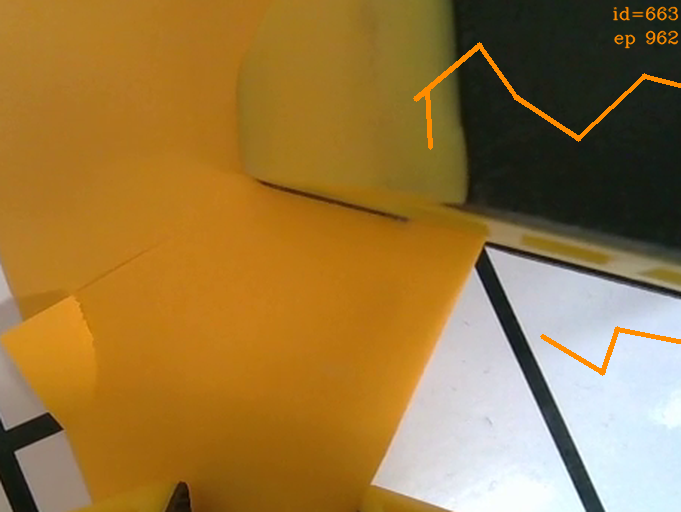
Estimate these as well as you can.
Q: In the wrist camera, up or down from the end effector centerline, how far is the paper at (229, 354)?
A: Estimate: 1.7 centimeters up.
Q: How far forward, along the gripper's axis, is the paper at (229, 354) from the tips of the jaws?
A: It's 1.9 centimeters.
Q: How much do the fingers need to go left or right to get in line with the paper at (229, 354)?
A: Probably 0.6 centimeters to the left.
